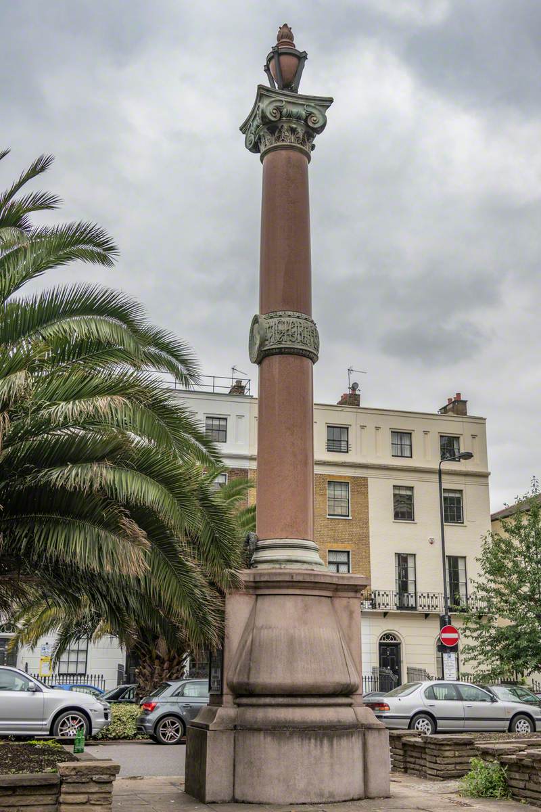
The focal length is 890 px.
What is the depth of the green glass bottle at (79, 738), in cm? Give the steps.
Opposite edges: (81, 726), (78, 753)
Actual size ≈ 34.4 cm
Apparent size = √((81 − 78)² + (753 − 726)²) = 27 px
Distance from the camera = focal length × actual size / apparent size = 890 × 34.4 / 27 = 1133.9 cm
